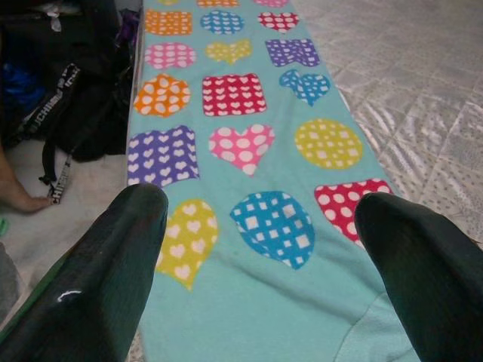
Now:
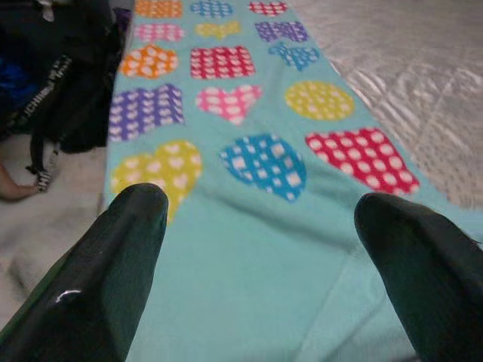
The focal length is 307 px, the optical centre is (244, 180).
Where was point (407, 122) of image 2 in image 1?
[413, 169]
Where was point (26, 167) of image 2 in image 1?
[39, 178]
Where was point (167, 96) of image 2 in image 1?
[181, 143]
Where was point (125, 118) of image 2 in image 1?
[142, 167]
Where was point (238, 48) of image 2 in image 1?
[250, 76]
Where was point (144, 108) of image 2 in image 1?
[160, 157]
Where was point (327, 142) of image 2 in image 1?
[335, 196]
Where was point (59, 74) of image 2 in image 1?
[68, 83]
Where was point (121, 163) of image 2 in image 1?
hidden
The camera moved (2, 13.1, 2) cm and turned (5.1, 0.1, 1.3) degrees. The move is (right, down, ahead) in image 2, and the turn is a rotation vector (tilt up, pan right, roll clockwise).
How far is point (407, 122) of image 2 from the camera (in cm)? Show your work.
In image 1: (413, 169)
Lens distortion: small
Corrected for the turn = (413, 169) rotated by (-5.1, -0.1, -1.3) degrees = (412, 193)
Disparity in y = 193 − 122 = 71 px
Pixels from centre = 193 − 180 = 13 px
Depth = (focal length × move down − pixels from centre × move ahead) ÷ disparity = (307 × 13.1 − 13 × 2) ÷ 71 = (4021.7 − 26) ÷ 71 = 3995.7 ÷ 71 = 56.3 cm
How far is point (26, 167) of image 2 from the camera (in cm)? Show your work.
In image 1: (39, 178)
Lens distortion: small
Corrected for the turn = (39, 178) rotated by (-5.1, -0.1, -1.3) degrees = (38, 210)
Disparity in y = 210 − 167 = 43 px
Pixels from centre = 210 − 180 = 30 px
Depth = (focal length × move down − pixels from centre × move ahead) ÷ disparity = (307 × 13.1 − 30 × 2) ÷ 43 = (4021.7 − 60) ÷ 43 = 3961.7 ÷ 43 = 92.1 cm
